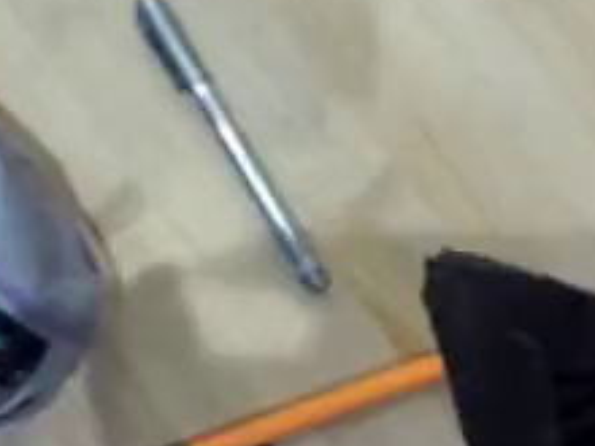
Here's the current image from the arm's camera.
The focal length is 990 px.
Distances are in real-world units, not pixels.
The spot at pixel (177, 285) is how far from the spot at pixel (9, 406)? Reply in plain English.
Around 85 mm.
distance from the spot at pixel (358, 228) to the spot at pixel (212, 158)? Reply in plain English.
It's about 68 mm.
Estimate how far from the lens the spot at pixel (33, 68) is. Reply in plain English.
It's about 410 mm away.
From the spot at pixel (255, 47), how far is the spot at pixel (507, 58)? Reply in plain English.
Around 104 mm, point to point.
